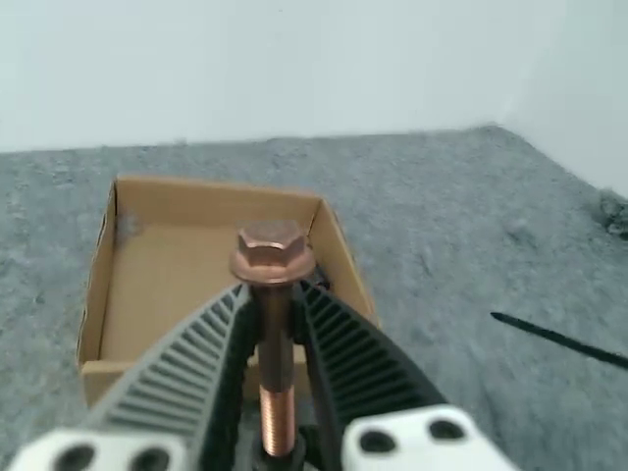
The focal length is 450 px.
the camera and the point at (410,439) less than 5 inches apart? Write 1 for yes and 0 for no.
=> 1
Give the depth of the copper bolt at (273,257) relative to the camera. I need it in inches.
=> Approximately 4.2 inches
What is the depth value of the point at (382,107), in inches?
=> Approximately 25.9 inches
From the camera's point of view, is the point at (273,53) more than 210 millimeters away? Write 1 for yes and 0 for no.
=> 1
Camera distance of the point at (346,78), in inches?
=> Approximately 23.4 inches
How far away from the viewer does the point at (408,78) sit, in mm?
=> Approximately 644 millimeters
